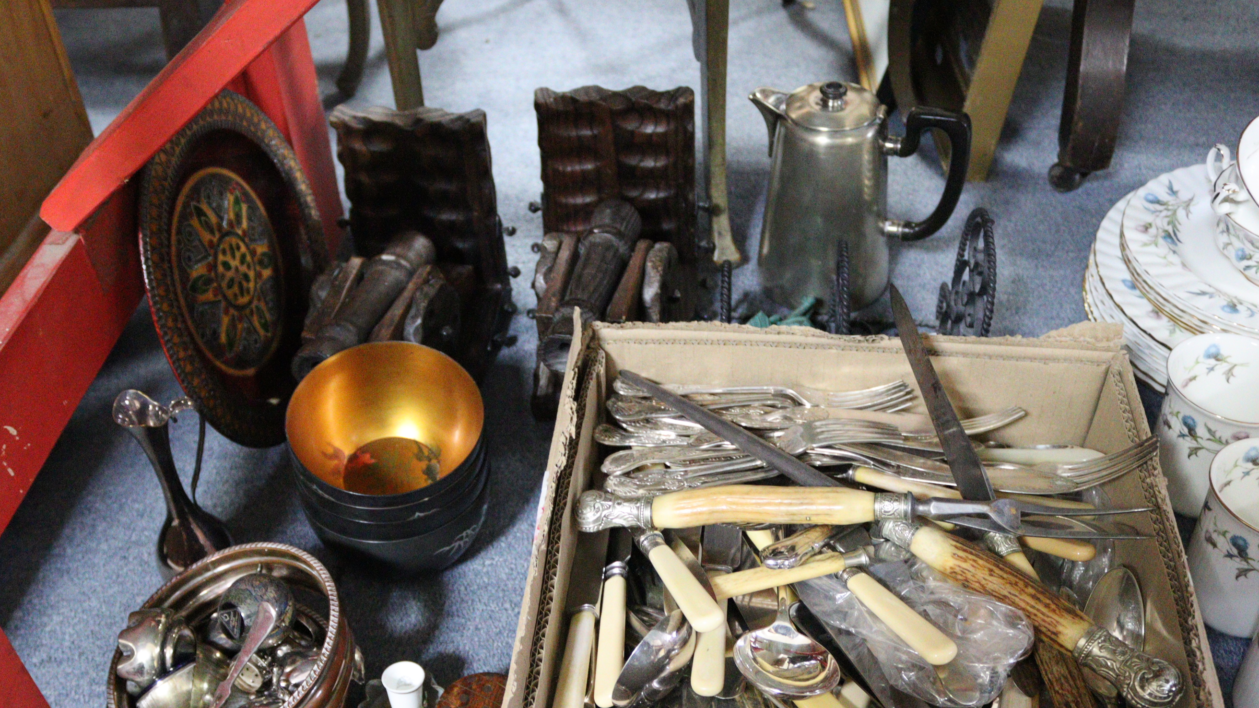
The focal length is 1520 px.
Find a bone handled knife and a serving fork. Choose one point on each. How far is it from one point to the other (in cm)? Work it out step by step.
Bone handled knife: at (1011, 549), depth ~ 82.8 cm
Serving fork: at (794, 394), depth ~ 91.8 cm
Offset across the image ~ 13.7 cm
Depth offset = 91.8 - 82.8 = 9.0 cm
Straight-line distance = sqrt(offset across the image**2 + depth offset**2) = sqrt(13.7**2 + 9.0**2) = 16.4 cm
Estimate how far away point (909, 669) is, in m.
0.785
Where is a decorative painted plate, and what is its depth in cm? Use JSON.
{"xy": [230, 263], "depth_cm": 108.6}
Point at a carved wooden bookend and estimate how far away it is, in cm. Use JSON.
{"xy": [433, 206], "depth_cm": 116.9}
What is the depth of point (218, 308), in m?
1.065
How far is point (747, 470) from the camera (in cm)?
87.6
